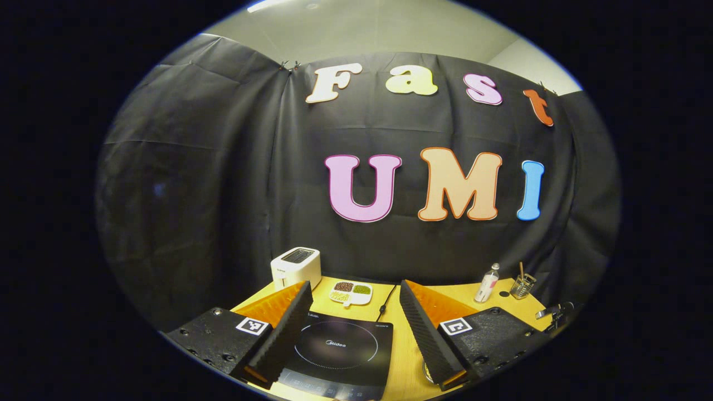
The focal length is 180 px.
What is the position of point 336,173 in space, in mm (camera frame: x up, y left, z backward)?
(138, 85, -713)

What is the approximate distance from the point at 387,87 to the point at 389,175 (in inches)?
17.97

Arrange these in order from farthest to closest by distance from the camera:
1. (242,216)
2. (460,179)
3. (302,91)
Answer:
(302,91) → (242,216) → (460,179)

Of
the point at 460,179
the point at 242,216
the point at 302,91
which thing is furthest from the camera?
the point at 302,91

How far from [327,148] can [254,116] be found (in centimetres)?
40.5

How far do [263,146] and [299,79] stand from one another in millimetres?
511

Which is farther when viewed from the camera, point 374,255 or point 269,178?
point 269,178

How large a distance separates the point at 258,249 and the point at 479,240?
3.211ft

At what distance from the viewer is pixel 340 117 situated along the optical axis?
68.7 centimetres

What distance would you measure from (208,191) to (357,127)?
0.644m

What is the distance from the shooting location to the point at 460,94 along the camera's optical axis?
52.4 centimetres

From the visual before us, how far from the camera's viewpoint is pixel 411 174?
621mm

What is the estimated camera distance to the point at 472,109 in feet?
1.710

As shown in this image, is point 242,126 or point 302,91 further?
point 302,91

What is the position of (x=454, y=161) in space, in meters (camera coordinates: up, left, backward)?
(0.173, -0.355, -0.562)

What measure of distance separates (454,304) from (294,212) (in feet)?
2.529

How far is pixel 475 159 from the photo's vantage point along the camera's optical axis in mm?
543

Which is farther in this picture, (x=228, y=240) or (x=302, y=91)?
(x=302, y=91)

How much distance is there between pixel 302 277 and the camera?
525mm

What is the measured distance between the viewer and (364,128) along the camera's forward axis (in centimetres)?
65.9

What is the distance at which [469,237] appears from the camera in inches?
23.48

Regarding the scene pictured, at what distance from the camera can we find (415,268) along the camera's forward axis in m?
0.669

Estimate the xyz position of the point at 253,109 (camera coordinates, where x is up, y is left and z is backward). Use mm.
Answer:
(491, 476, -613)
